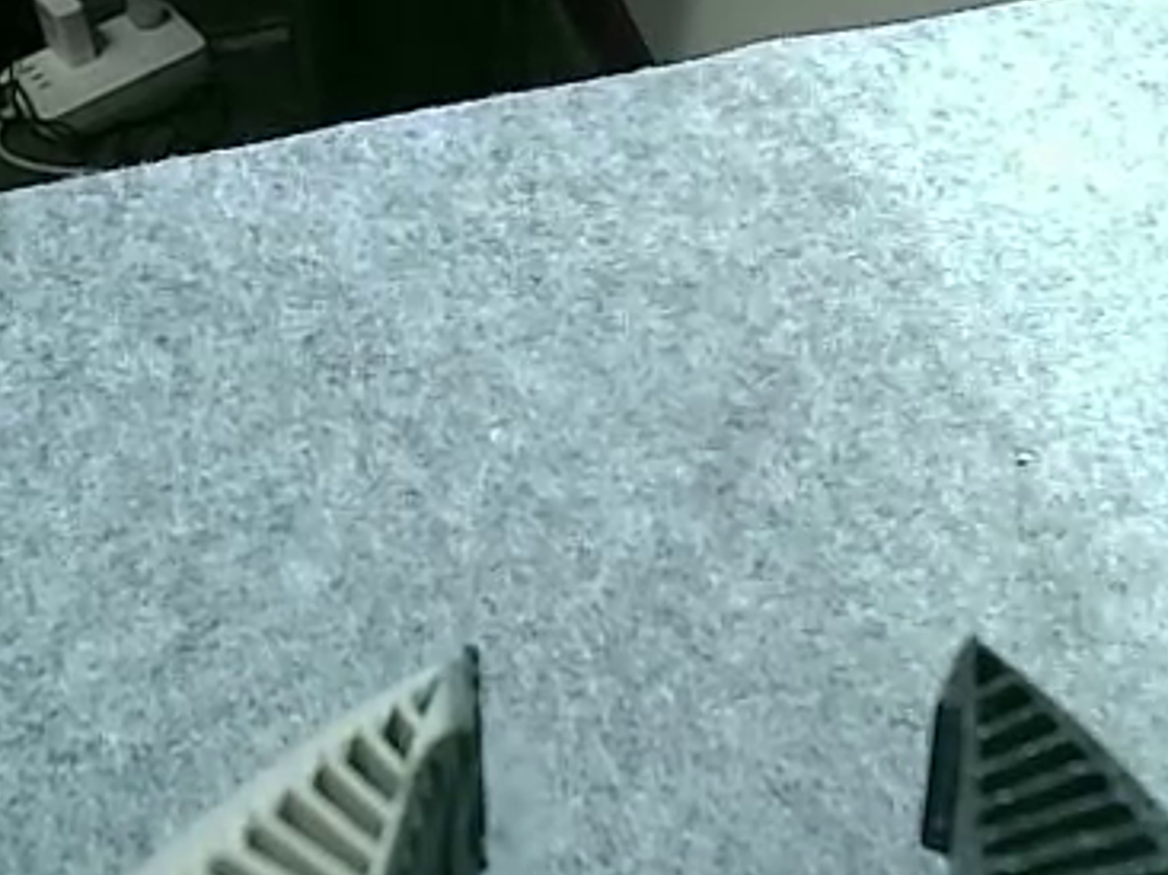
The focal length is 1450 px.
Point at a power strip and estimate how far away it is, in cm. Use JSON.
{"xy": [145, 68], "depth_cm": 110.9}
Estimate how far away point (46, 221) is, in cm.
27.5
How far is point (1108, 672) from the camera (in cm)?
25.9
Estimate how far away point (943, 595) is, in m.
0.262
